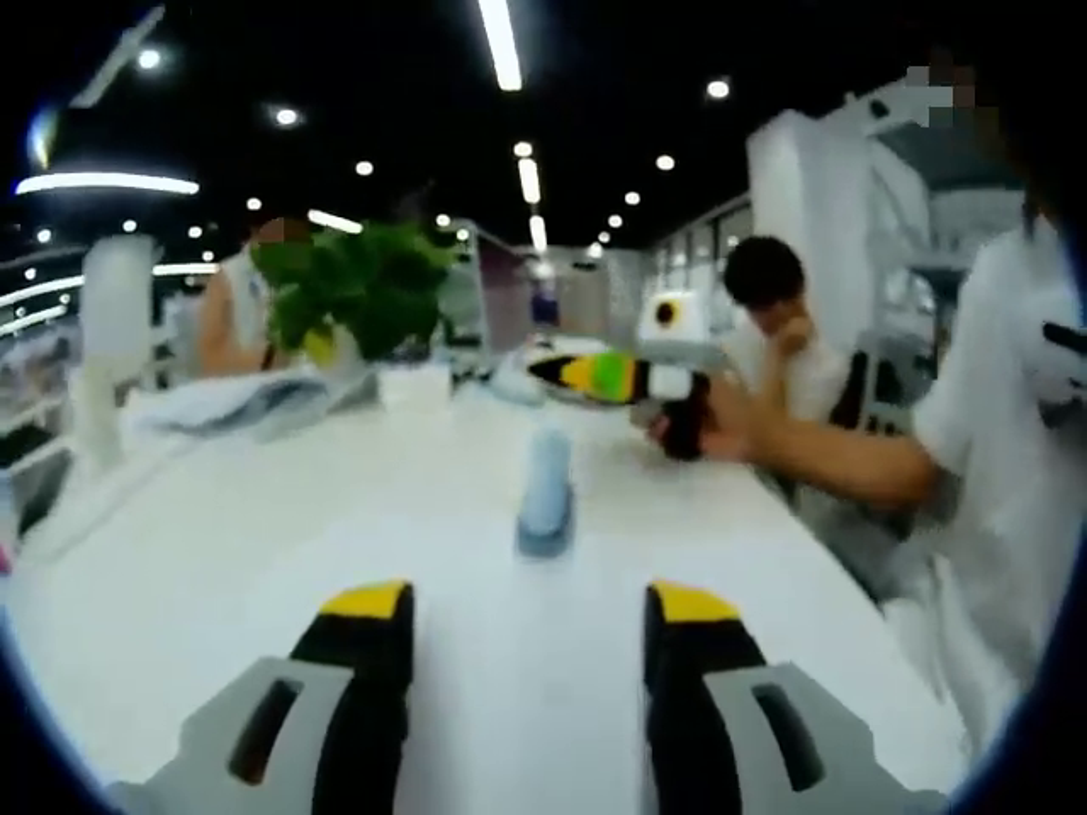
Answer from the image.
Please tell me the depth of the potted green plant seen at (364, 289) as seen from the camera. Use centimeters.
37.7
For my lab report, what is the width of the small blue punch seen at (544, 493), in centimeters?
2.4
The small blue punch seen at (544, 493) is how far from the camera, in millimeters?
173
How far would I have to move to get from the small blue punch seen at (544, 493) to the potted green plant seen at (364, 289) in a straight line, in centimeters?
35.2
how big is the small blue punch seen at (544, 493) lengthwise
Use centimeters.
6.8
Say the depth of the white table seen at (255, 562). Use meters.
0.146
